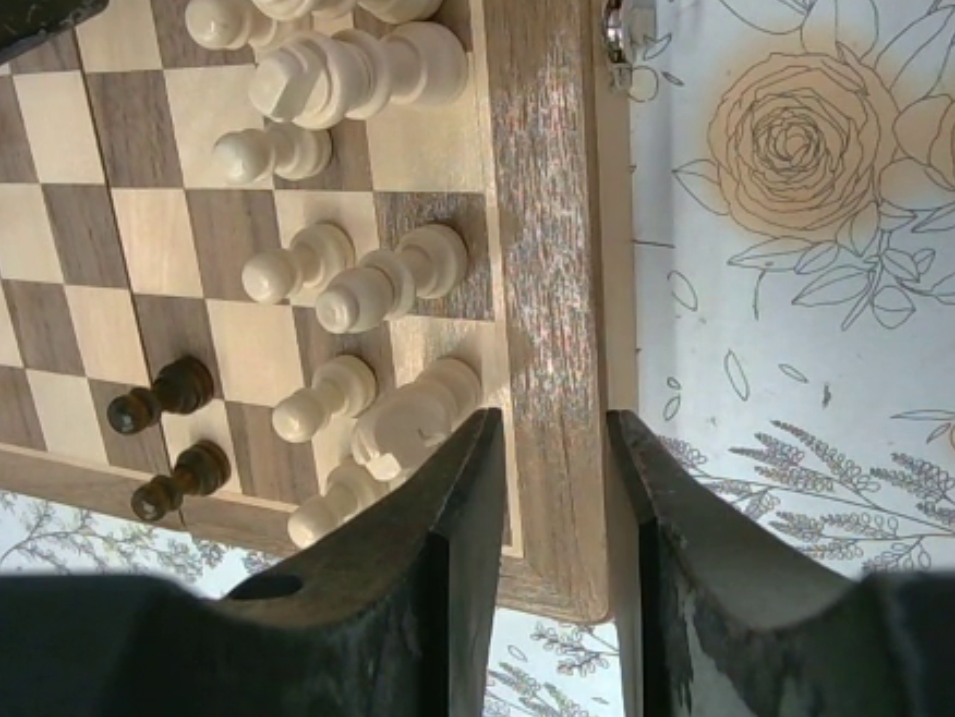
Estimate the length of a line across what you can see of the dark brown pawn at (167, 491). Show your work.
Physical size ≈ 2.9 cm
Endpoints: (134, 514), (223, 455)
Size in the image = √((223 − 134)² + (514 − 455)²) = 107 px
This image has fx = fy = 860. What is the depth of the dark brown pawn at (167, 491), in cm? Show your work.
Distance = focal length × physical size ÷ size in the image = 860 × 2.9 ÷ 107 = 23.3 cm
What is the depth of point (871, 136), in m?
0.181
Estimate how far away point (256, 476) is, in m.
0.251
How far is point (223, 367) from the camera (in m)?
0.242
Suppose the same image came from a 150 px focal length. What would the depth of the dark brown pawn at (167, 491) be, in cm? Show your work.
Distance = focal length × physical size ÷ size in the image = 150 × 2.9 ÷ 107 = 4.1 cm
